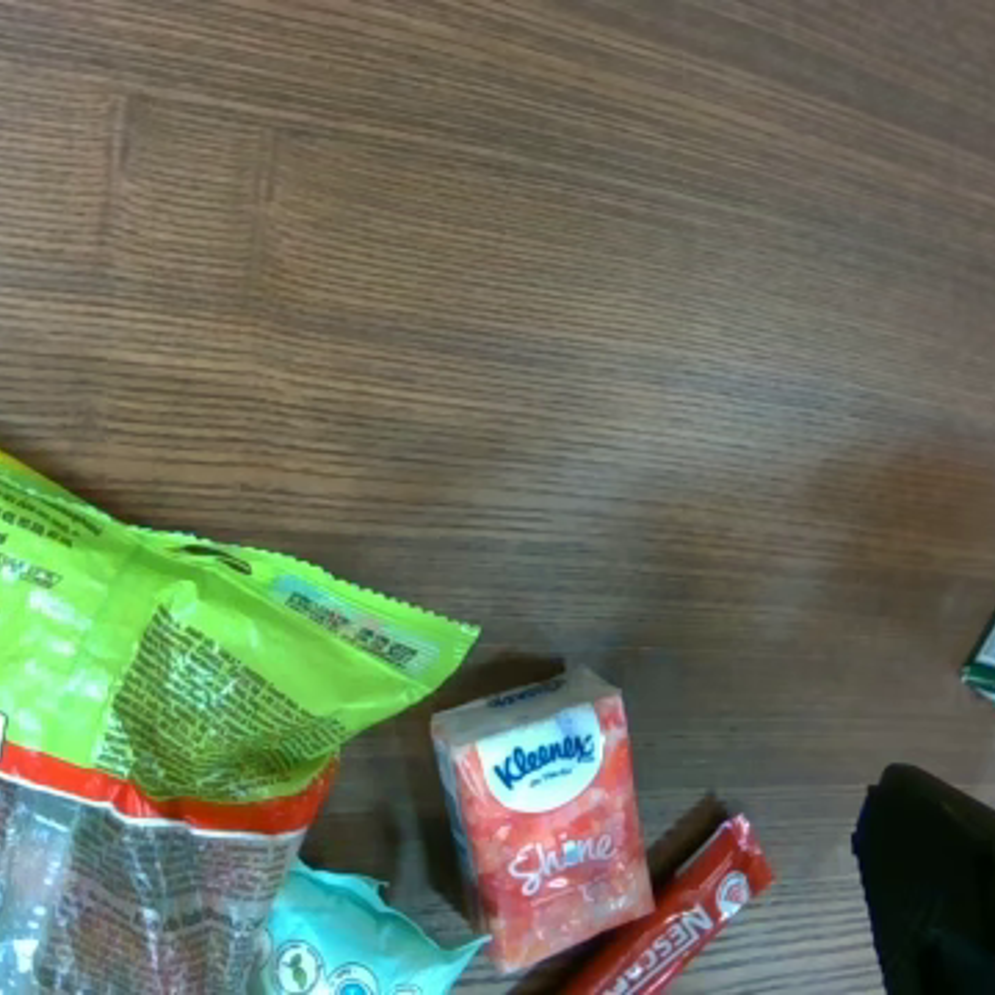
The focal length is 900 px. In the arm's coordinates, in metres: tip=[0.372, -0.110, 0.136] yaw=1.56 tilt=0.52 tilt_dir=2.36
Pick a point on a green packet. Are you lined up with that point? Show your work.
Green packet: pixel (131, 664)
Going straight down, the gripper lands at: (232, 609)
Offset right in the image ≈ -0.022 m
Offset up in the image ≈ -0.009 m
Image right, in the arm's axes = (cos(yaw), sin(yaw)) = (cos(1.56), sin(1.56)) = (0.011, 1.000)
Image up, in the arm's axes = (-sin(yaw), cos(yaw)) = (-1.000, 0.011)
Move = offset right × image right + offset up × image up = -0.022 × (0.011, 1.000) + (-0.009) × (-1.000, 0.011) = (0.009, -0.022) m
Target = tip + move = (0.372, -0.110) + (0.009, -0.022) = (0.381, -0.132) m
Distance to move = √(0.009² + (-0.022)²) = 0.024 m
Lined up (within 0.02 m)? 0.024 ≥ 0.02, so no
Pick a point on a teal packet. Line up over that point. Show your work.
Teal packet: pixel (346, 949)
Going straight down, the gripper lands at: (232, 609)
Offset right in the image ≈ 0.031 m
Offset up in the image ≈ -0.096 m
Image right, in the arm's axes = (cos(yaw), sin(yaw)) = (cos(1.56), sin(1.56)) = (0.011, 1.000)
Image up, in the arm's axes = (-sin(yaw), cos(yaw)) = (-1.000, 0.011)
Move = offset right × image right + offset up × image up = 0.031 × (0.011, 1.000) + (-0.096) × (-1.000, 0.011) = (0.096, 0.030) m
Target = tip + move = (0.372, -0.110) + (0.096, 0.030) = (0.468, -0.080) m
Distance to move = √(0.096² + 0.030²) = 0.101 m
Lined up already (within 0.02 m)? 0.101 ≥ 0.02, so no
